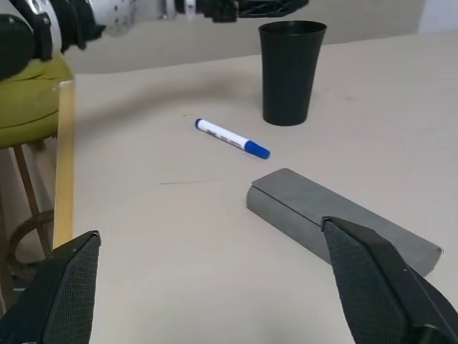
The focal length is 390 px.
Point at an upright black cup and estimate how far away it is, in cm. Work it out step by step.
Position in the image: (291, 57)
Opposite edges: (292, 21), (292, 125)
Span in the image = 125 − 21 = 104 px
Actual span ≈ 13.5 cm
Distance = focal length × actual span ÷ span in the image = 390 × 13.5 ÷ 104 = 50.6 cm
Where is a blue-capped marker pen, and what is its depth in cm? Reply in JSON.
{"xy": [232, 140], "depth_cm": 50.0}
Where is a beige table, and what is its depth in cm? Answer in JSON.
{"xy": [168, 268], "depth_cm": 33.1}
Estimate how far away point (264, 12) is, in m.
0.461
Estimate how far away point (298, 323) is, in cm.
27.7
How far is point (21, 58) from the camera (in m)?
0.374
